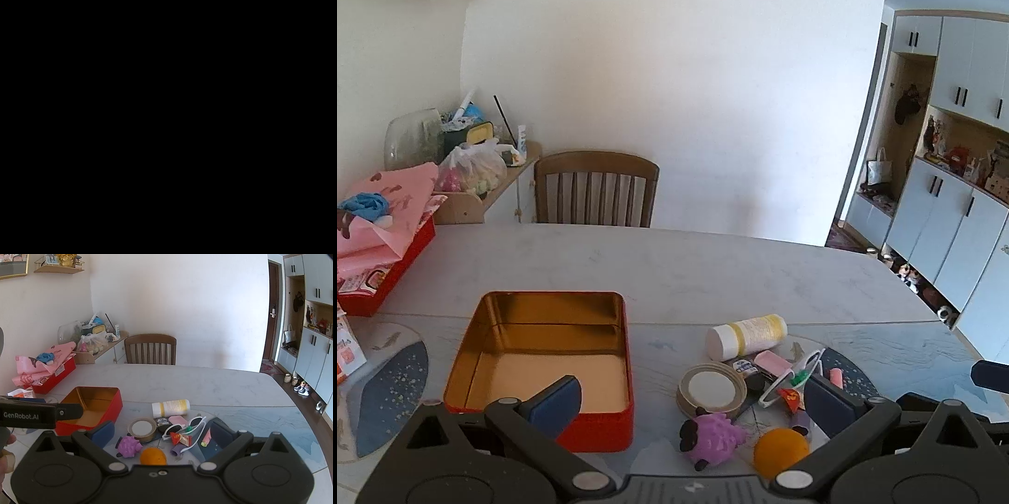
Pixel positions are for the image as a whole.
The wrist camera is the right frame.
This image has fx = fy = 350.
The real width of the white-and-yellow bottle near x=746, y=337 is roughly 43 millimetres.
In camera coordinates, the open red tin near x=544, y=353 has a depth of 404 millimetres.
Checking the purple spiky toy near x=713, y=439 against the tape roll near x=711, y=390, the one with less depth is the purple spiky toy.
